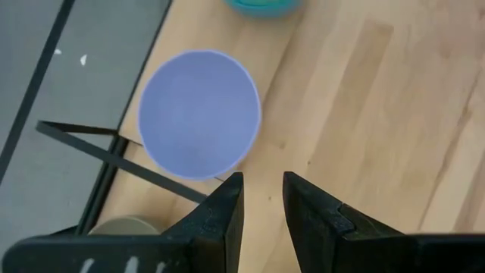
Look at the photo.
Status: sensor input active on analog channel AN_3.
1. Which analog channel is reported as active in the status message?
The active analog channel is AN_3.
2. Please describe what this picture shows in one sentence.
A black gripper is positioned above a light wooden surface on which a round lavender dish rests, with a teal object partly visible at the top and a pale rounded object partly visible at the lower left.
3. Where does the lavender bowl at (198, 114) sit laterally compared with the fingertips?
left: 7.0 cm
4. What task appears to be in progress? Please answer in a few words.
Apparently handling dishes on a table
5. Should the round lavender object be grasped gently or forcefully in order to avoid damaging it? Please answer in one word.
Gently
